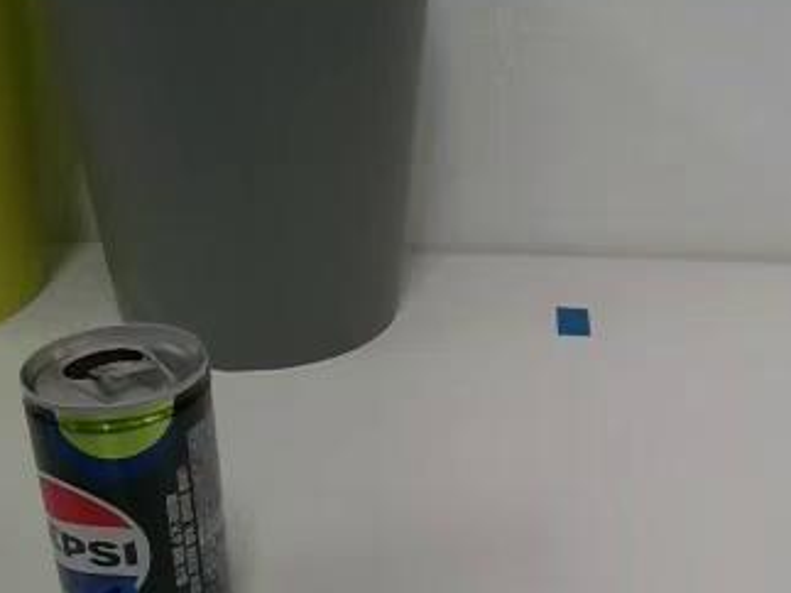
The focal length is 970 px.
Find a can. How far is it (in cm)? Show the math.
Position in the image: (128, 501)
Edges: (48, 514), (221, 496)
Apparent span = sqrt((221 - 48)**2 + (514 - 496)**2) = 174 px
Actual span ~ 4.9 cm
Distance = focal length * actual span / apparent span = 970 * 4.9 / 174 = 27.3 cm
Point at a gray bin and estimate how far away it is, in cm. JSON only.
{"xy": [248, 126], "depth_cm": 42.9}
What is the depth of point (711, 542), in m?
0.378
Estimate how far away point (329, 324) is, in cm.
49.7
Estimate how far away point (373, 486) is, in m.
0.404
